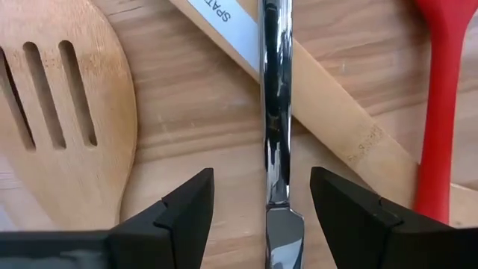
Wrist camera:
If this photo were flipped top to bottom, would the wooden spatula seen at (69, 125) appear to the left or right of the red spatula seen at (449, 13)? Left
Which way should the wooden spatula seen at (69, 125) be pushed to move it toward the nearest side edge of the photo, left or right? Left
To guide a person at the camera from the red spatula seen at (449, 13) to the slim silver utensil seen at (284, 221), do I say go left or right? Left
